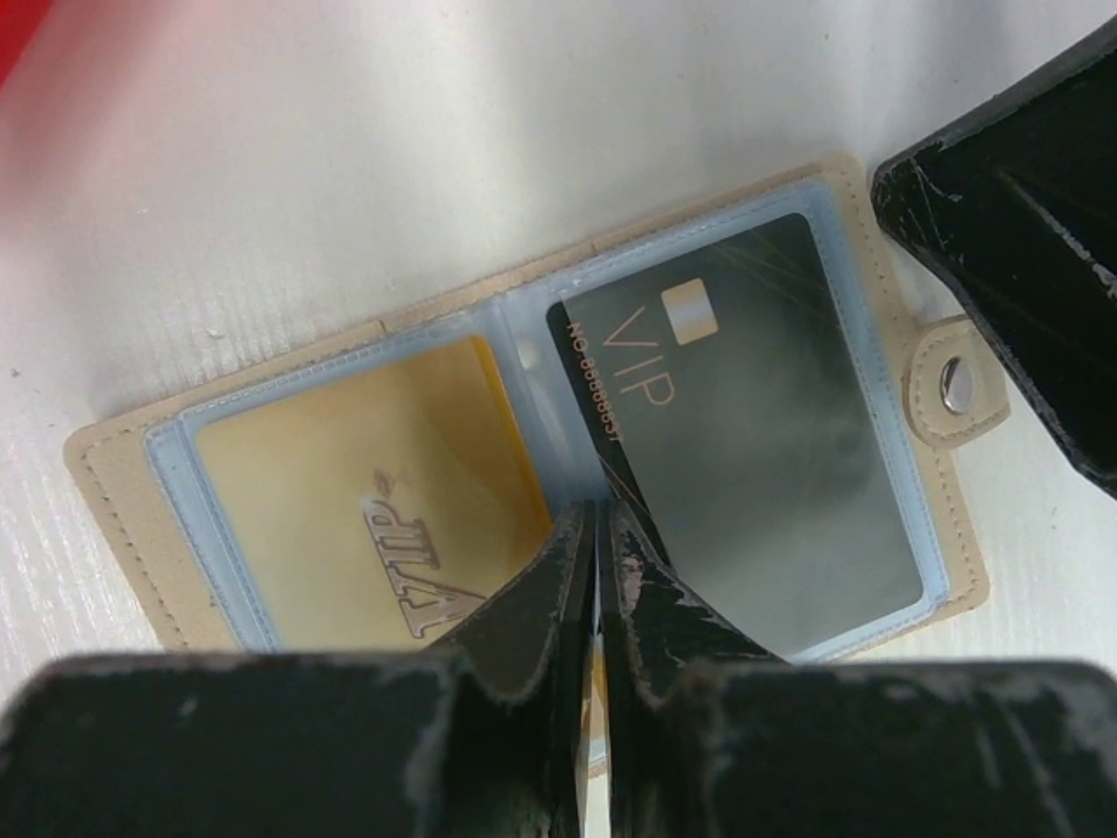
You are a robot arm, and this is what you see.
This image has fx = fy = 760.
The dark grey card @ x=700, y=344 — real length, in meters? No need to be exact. It's 0.09 meters long.
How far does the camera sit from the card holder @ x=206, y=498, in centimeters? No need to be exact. About 14 centimeters from the camera.
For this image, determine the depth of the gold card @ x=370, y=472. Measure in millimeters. 140 millimeters, roughly.
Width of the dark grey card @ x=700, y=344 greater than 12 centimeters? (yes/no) No.
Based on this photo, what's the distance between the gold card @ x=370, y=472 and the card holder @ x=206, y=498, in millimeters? I'd say 30 millimeters.
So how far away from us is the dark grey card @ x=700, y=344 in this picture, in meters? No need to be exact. 0.15 meters, roughly.
